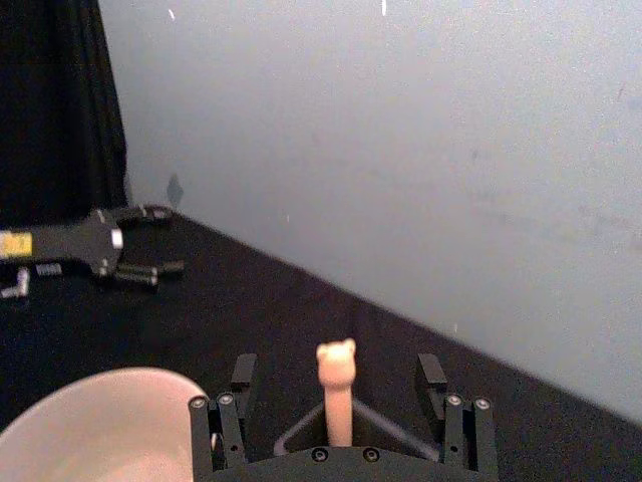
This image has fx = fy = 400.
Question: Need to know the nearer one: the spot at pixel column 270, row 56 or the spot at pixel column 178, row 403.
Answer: The spot at pixel column 178, row 403

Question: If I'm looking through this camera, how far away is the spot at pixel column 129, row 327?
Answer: 466 millimeters

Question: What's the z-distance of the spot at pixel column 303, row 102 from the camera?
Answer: 541 millimeters

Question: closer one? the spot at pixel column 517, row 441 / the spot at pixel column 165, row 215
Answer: The spot at pixel column 517, row 441

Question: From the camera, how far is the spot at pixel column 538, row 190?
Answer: 377 millimeters

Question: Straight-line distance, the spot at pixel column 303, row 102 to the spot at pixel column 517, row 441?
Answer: 458 millimeters

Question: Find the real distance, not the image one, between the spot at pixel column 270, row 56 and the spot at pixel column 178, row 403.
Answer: 467 millimeters

